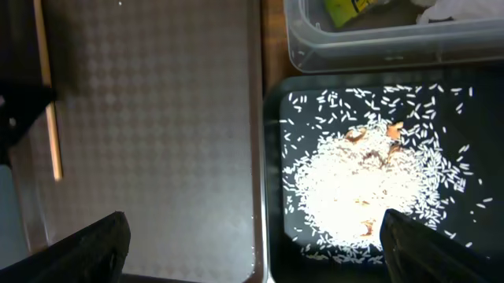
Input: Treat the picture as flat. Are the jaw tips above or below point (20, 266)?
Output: above
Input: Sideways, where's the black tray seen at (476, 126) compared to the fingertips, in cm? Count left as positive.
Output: -18.4
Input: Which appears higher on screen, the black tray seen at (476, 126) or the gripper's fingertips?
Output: the black tray seen at (476, 126)
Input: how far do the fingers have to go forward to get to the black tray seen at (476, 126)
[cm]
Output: 12.2
